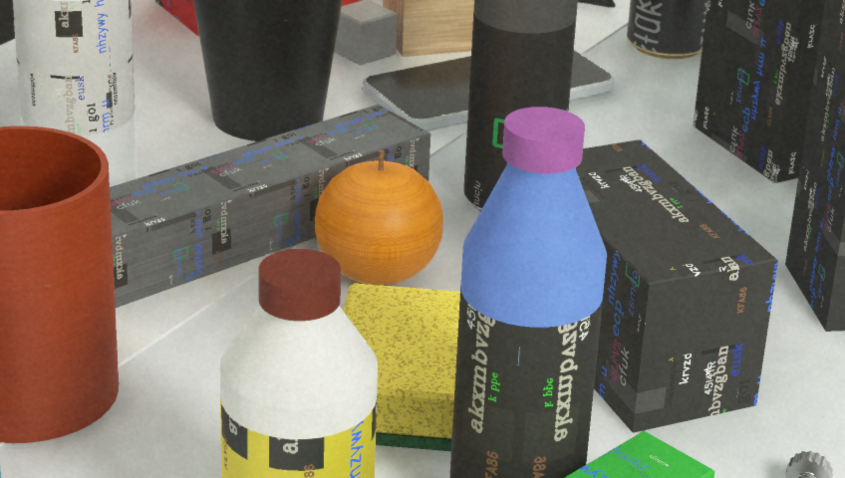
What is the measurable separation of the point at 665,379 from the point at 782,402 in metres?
0.07

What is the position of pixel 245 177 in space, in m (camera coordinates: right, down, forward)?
(-0.089, -0.031, 0.949)

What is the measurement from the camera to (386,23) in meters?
1.17

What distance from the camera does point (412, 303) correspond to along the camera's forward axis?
0.87 meters

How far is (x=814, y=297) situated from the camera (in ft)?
3.06

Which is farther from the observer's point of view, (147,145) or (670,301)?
(147,145)

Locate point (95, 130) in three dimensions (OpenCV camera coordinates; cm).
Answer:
(-17.0, -5.6, 98.4)

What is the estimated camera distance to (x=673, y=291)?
31.81 inches

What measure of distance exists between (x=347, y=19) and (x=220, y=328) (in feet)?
1.06

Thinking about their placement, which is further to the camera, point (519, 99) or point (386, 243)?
point (519, 99)

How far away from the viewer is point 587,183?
87.9cm

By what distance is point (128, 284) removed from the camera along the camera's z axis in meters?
0.91

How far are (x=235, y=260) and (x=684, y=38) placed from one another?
1.255ft

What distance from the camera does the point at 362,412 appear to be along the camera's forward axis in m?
0.70

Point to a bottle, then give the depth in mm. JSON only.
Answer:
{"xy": [529, 310], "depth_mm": 709}

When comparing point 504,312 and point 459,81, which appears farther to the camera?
point 459,81

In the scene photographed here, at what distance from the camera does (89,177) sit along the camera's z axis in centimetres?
82.2

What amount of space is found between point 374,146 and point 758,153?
22.9 centimetres
